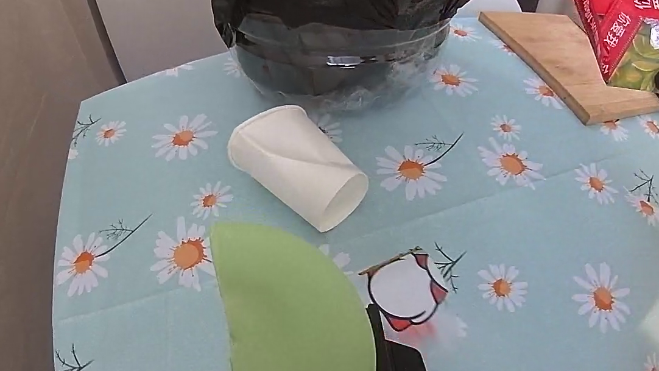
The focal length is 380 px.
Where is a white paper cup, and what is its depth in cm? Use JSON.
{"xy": [278, 146], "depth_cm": 26.5}
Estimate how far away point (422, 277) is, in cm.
20.1
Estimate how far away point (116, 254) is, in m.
0.279
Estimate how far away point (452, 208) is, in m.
0.308
